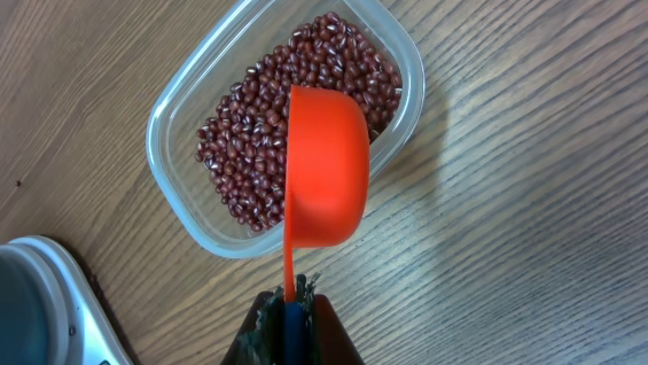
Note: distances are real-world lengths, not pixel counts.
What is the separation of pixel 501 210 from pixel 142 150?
286 millimetres

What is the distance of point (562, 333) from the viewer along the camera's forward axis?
0.22 m

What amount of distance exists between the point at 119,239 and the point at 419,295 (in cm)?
26.7

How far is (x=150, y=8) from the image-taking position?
1.029 ft

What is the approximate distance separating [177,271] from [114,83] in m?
0.18

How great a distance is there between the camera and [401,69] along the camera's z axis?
17.4cm

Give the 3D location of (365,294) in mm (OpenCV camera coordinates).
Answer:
(28, 76, 255)

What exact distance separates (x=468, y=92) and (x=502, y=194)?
6.4cm

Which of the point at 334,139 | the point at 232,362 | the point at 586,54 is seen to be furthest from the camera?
the point at 586,54

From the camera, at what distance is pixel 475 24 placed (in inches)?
8.90

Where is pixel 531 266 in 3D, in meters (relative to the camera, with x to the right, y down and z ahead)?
(0.119, 0.048, 0.220)

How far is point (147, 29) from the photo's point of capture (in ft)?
1.04

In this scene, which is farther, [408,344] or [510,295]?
[408,344]

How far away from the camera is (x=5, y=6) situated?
1.244 ft

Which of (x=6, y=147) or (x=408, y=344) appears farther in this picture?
(x=6, y=147)

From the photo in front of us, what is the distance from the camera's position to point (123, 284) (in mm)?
334

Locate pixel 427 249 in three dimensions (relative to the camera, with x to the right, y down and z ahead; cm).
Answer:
(6.5, 4.2, 24.0)

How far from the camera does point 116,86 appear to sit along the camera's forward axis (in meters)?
0.33

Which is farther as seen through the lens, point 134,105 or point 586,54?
point 134,105

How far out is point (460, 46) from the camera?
229mm

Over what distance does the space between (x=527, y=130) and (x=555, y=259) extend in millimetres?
75

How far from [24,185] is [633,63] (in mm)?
521

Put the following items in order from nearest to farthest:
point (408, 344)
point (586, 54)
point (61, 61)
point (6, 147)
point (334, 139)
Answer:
point (334, 139), point (586, 54), point (408, 344), point (61, 61), point (6, 147)
